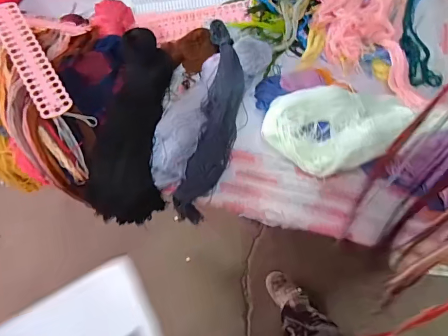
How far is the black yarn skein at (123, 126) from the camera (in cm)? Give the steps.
Edge pixels: (135, 28), (121, 225)
Actual size ≈ 39.0 cm
Size in pixels = √((135 - 121)² + (225 - 28)²) = 197 px
Focal length ≈ 360 px
Distance = focal length · actual size / size in pixels = 360 · 39.0 / 197 = 71.3 cm
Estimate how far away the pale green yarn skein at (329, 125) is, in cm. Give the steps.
Edge pixels: (270, 146), (405, 105)
Actual size ≈ 26.7 cm
Size in pixels = √((405 - 270)² + (146 - 105)²) = 141 px
Distance = focal length · actual size / size in pixels = 360 · 26.7 / 141 = 68.2 cm
